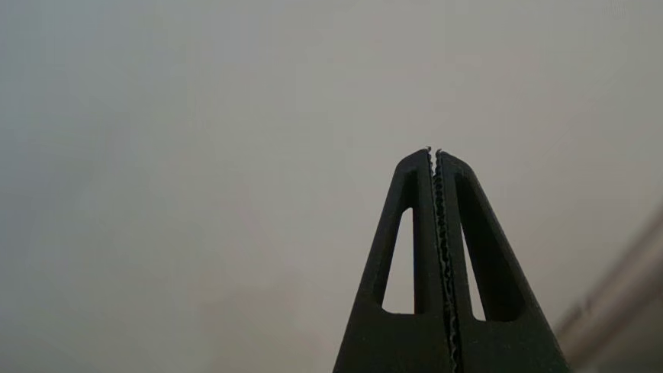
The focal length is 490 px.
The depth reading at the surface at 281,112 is 15.0 inches.
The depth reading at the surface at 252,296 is 23.8 inches.
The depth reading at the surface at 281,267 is 22.0 inches.
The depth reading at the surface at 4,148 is 15.7 inches.
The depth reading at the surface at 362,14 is 12.5 inches.
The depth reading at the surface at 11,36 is 12.8 inches.
